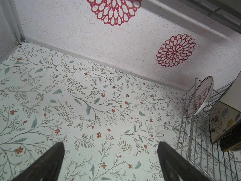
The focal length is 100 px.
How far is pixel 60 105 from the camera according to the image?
331 millimetres

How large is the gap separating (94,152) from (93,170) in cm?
4.0

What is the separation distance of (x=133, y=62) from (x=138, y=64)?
0.03 m

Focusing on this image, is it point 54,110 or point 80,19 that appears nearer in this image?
point 54,110

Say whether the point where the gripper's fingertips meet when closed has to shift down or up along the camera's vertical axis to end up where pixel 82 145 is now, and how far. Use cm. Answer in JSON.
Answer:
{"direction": "down", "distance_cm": 10.4}

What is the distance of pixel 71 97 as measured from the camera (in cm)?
36.4

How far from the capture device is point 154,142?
0.40 m

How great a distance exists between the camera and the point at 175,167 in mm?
81

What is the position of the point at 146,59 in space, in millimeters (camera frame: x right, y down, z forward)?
(136, -160, 565)

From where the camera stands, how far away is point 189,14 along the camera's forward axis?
0.42 meters

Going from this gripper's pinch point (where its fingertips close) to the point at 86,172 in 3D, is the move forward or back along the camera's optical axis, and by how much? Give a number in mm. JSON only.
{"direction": "forward", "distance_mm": 171}

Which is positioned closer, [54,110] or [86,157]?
[86,157]

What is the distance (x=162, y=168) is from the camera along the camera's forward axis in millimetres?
98

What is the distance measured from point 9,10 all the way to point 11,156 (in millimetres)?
503

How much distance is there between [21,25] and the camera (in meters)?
0.42

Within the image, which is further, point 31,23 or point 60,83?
point 31,23

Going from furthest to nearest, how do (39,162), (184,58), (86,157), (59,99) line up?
1. (184,58)
2. (59,99)
3. (86,157)
4. (39,162)

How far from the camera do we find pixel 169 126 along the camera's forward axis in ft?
1.55

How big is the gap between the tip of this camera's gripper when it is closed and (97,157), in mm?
248

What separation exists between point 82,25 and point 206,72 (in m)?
0.71

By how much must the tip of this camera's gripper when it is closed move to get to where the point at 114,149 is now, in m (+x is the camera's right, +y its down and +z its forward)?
(-0.010, 0.126, 0.233)

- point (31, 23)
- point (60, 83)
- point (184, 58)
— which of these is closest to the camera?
point (60, 83)

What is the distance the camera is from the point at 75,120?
32.5 cm

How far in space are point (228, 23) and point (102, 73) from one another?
1.536 ft

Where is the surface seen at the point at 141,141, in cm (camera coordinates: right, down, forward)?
(7.5, 17.3, 37.9)

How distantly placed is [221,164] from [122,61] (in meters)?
0.61

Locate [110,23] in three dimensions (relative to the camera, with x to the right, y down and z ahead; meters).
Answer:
(-0.044, -0.268, 0.428)
